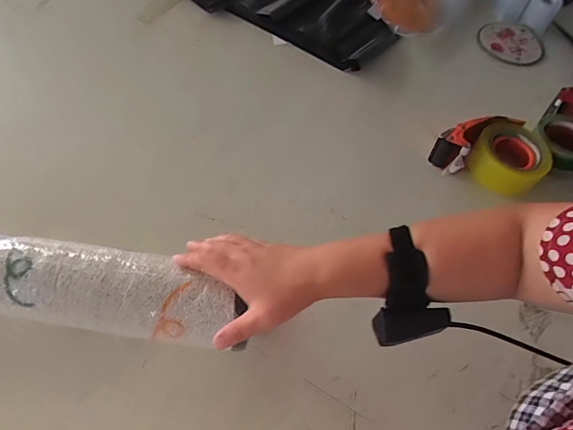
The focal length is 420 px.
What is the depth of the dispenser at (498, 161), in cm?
65.8
